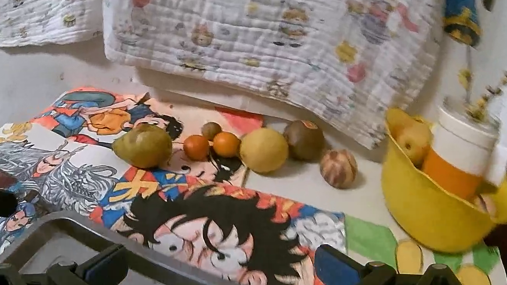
Going by the image alone, is the pear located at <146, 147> on the right or the left of the yellow bowl located at <444, 222>? Left
with the pear as reference, is the yellow bowl located at <444, 222> up or down in the image Down
Would the pear turn out narrow enough for fingers spreading to 8 cm? Return a boolean. True
